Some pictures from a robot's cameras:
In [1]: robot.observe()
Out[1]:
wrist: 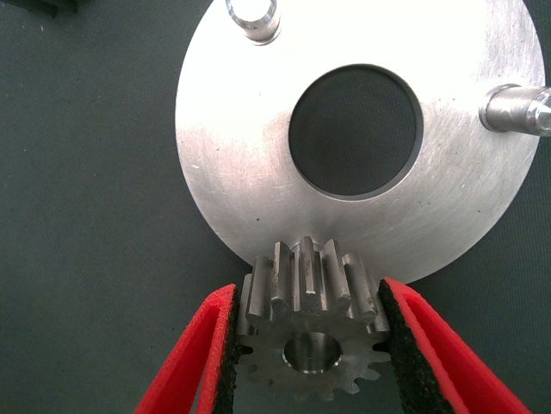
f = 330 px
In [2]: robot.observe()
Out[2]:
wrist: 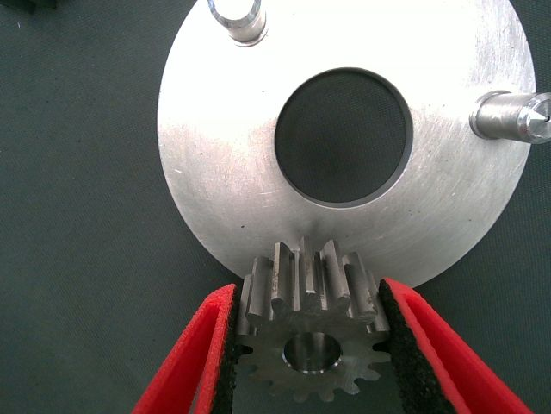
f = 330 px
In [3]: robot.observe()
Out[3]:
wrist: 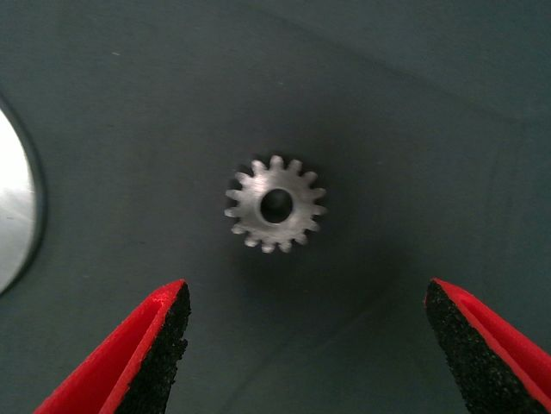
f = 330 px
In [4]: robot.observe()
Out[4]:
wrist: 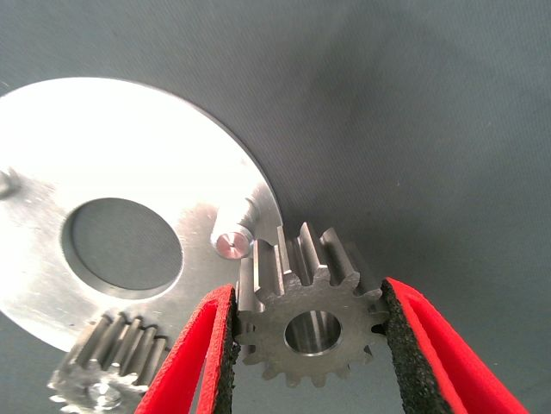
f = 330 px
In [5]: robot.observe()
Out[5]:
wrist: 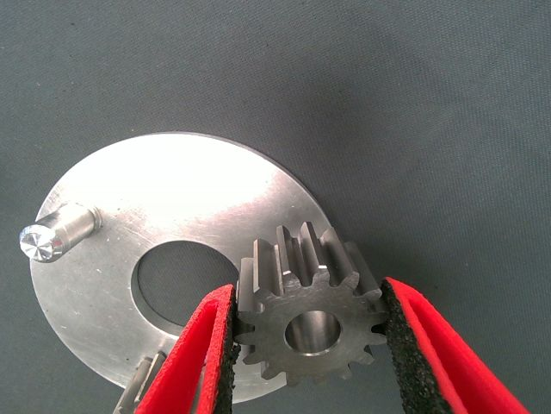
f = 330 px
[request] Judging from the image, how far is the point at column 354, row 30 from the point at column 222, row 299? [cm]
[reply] 9.9 cm.
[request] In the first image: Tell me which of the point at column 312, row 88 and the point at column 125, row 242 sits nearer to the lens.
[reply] The point at column 312, row 88.
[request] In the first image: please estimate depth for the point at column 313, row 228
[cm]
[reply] 13.6 cm.
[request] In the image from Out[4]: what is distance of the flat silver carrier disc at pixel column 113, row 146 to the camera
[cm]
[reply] 12.0 cm.
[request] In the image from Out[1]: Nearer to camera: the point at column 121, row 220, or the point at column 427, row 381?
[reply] The point at column 427, row 381.
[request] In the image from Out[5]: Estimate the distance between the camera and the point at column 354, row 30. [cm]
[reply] 11.4 cm.
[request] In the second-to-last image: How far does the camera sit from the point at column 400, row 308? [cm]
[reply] 8.0 cm.
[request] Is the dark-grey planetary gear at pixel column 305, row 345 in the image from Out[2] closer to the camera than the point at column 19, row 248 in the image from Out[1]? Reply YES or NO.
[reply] YES.
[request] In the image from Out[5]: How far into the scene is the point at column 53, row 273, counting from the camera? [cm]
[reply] 14.2 cm.
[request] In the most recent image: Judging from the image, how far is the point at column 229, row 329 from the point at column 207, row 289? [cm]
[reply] 7.3 cm.
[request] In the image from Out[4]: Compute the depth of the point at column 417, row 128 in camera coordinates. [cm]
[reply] 12.5 cm.
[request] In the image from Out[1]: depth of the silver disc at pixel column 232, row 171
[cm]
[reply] 13.0 cm.
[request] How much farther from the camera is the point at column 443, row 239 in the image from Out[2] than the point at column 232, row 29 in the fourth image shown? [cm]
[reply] 2.2 cm.
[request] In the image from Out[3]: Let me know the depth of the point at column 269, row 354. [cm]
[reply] 18.5 cm.
